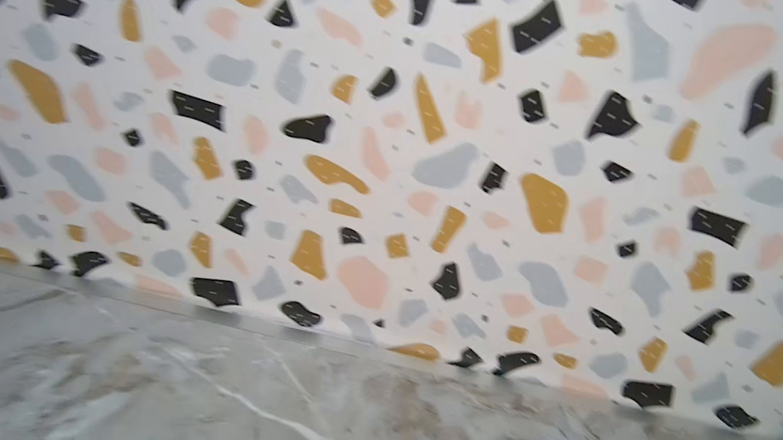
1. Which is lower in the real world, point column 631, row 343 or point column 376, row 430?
Of point column 631, row 343 and point column 376, row 430, point column 376, row 430 is lower.
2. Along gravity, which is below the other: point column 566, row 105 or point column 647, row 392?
Of point column 566, row 105 and point column 647, row 392, point column 647, row 392 is lower.
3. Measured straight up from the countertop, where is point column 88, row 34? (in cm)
Relative to the countertop, the height of point column 88, row 34 is 24.1 centimeters.
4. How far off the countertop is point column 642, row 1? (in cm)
Point column 642, row 1 is 35.2 centimeters above the countertop.
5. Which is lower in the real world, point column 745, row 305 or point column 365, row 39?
Of point column 745, row 305 and point column 365, row 39, point column 745, row 305 is lower.
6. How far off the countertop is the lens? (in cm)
The camera is 35.4 centimeters above the countertop.
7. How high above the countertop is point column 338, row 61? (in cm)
Point column 338, row 61 is 26.3 centimeters above the countertop.
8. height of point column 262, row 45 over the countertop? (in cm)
Measured up from the countertop, point column 262, row 45 is at 26.3 centimeters.
